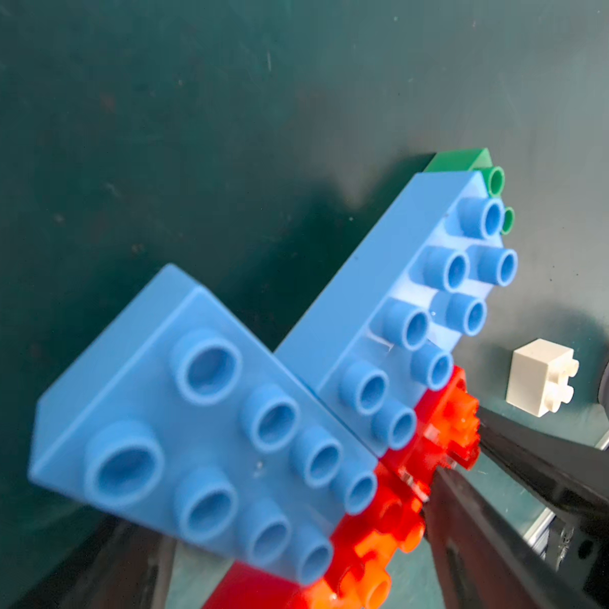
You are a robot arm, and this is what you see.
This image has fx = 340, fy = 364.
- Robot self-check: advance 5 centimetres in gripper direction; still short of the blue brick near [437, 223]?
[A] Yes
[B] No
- [B]
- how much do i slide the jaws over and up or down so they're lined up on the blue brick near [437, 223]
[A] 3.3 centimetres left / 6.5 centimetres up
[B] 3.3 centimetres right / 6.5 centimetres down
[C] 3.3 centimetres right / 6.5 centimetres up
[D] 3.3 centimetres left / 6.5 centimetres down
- [C]
